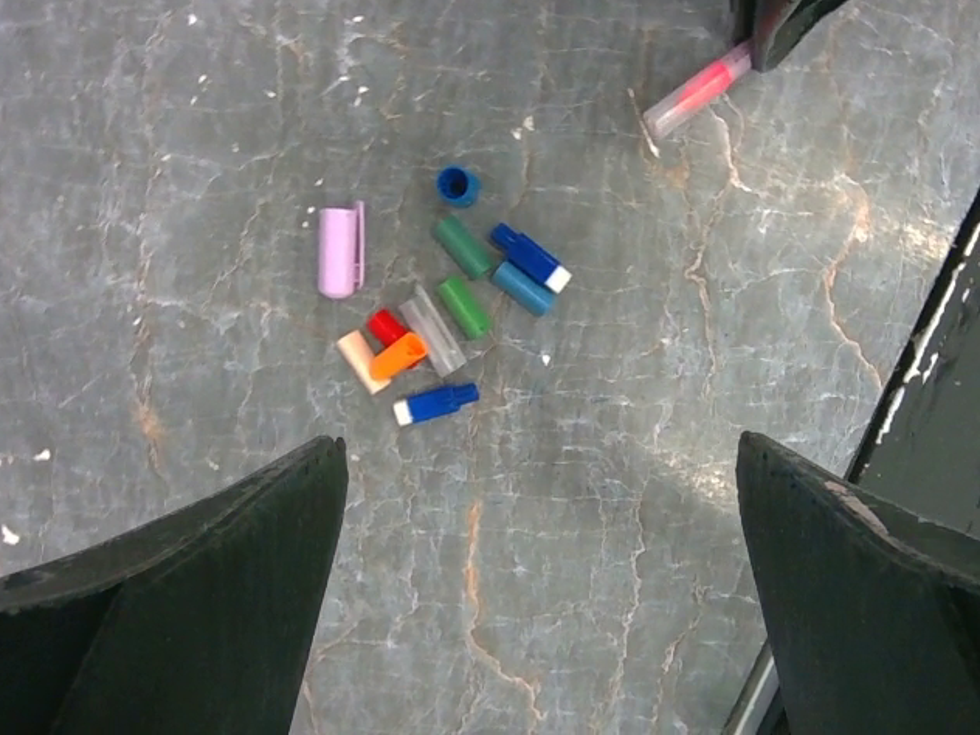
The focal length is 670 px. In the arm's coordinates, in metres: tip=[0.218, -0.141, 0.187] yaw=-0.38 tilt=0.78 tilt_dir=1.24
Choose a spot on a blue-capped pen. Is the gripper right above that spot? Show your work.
Blue-capped pen: at (524, 253)
Going straight down, the gripper lands at: (558, 364)
Offset right in the picture ≈ -0.014 m
Offset up in the picture ≈ 0.052 m
Picture right, in the arm's axes = (cos(yaw), sin(yaw)) = (cos(-0.38), sin(-0.38)) = (0.929, -0.371)
Picture up, in the arm's axes = (-sin(yaw), cos(yaw)) = (0.371, 0.929)
Move = offset right × picture right + offset up × picture up = -0.014 × (0.929, -0.371) + 0.052 × (0.371, 0.929) = (0.006, 0.054) m
New position = tip + move = (0.218, -0.141) + (0.006, 0.054) = (0.224, -0.087) m
Distance to move = √(0.006² + 0.054²) = 0.054 m
Lined up (within 0.02 m)? 0.054 ≥ 0.02, so no
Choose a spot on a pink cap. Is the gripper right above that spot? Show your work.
Pink cap: at (341, 219)
Going straight down, the gripper lands at: (558, 364)
Offset right in the picture ≈ -0.095 m
Offset up in the picture ≈ 0.068 m
Picture right, in the arm's axes = (cos(yaw), sin(yaw)) = (cos(-0.38), sin(-0.38)) = (0.929, -0.371)
Picture up, in the arm's axes = (-sin(yaw), cos(yaw)) = (0.371, 0.929)
Move = offset right × picture right + offset up × picture up = -0.095 × (0.929, -0.371) + 0.068 × (0.371, 0.929) = (-0.063, 0.098) m
New position = tip + move = (0.218, -0.141) + (-0.063, 0.098) = (0.155, -0.043) m
Distance to move = √((-0.063)² + 0.098²) = 0.117 m
Lined up (within 0.02 m)? 0.117 ≥ 0.02, so no
